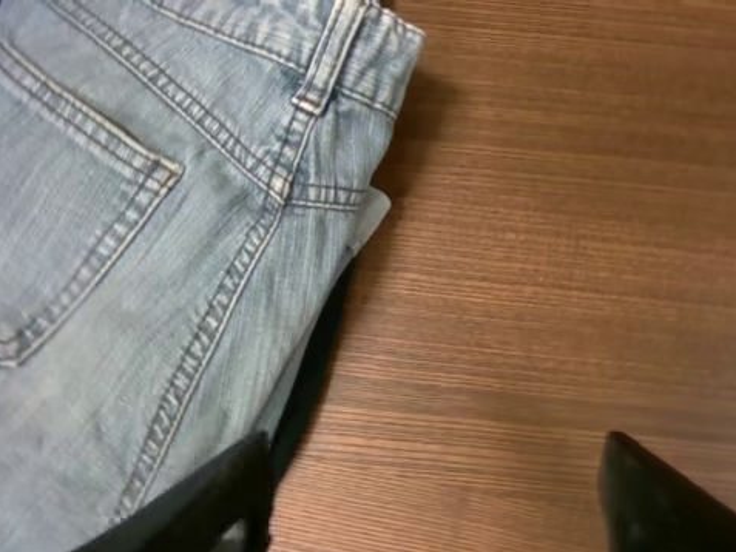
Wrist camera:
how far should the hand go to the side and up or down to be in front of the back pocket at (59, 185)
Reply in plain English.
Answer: That's 16.1 cm to the left and 1.6 cm up.
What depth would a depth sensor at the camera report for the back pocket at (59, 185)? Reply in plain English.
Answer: Maybe 20.9 cm.
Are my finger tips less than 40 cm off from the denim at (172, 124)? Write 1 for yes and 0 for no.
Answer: 1
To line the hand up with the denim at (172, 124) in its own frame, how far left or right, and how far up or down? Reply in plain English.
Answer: The sideways and vertical offset from the gripper's axis to the denim at (172, 124) is 11.6 cm to the left and 3.8 cm up.
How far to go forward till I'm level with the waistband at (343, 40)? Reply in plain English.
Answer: The waistband at (343, 40): 15.2 cm.
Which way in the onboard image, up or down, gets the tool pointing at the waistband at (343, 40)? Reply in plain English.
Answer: Shift up.
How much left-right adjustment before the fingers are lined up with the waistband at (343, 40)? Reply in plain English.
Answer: It comes to 4.0 cm to the left.
